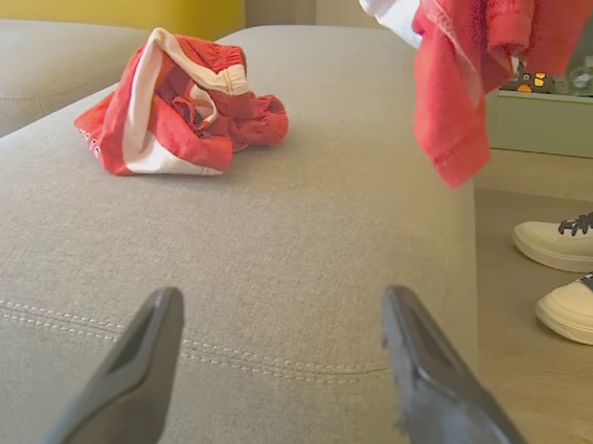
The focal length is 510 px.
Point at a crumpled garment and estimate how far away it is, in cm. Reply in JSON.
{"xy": [180, 106], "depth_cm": 43.4}
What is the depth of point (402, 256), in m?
0.384
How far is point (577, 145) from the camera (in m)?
1.482
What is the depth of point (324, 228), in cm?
39.5
